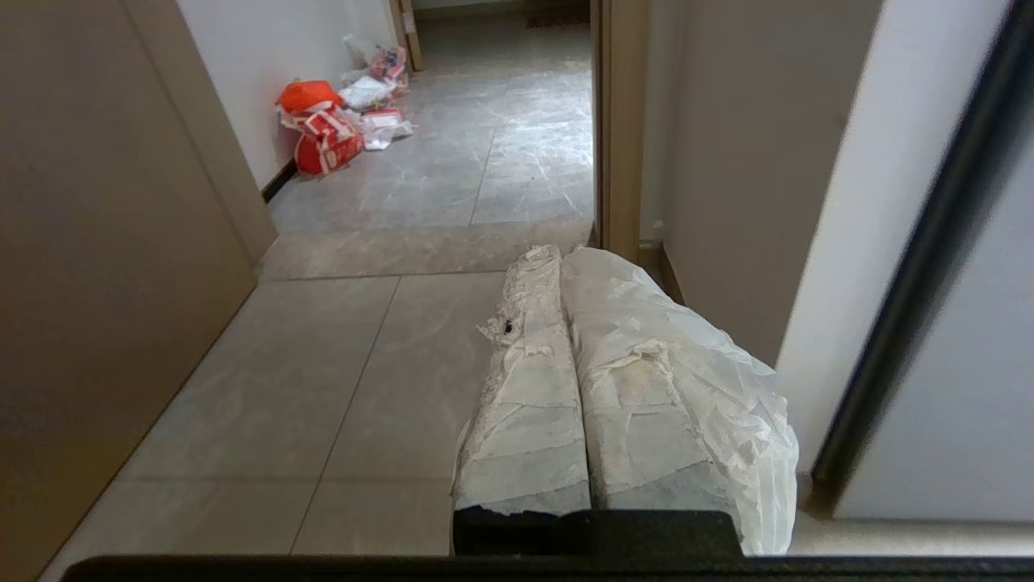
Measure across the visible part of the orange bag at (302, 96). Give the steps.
Actual span ≈ 20.2 cm
Edges: (278, 99), (337, 94)
Apparent span = √((337 − 278)² + (99 − 94)²) = 59 px
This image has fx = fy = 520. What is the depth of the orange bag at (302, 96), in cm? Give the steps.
Depth = focal length × actual span / apparent span = 520 × 20.2 / 59 = 178.0 cm
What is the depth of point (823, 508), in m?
0.76
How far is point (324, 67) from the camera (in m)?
2.31
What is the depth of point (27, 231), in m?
0.82
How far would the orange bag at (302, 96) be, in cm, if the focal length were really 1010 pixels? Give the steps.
Depth = focal length × actual span / apparent span = 1010 × 20.2 / 59 = 345.8 cm
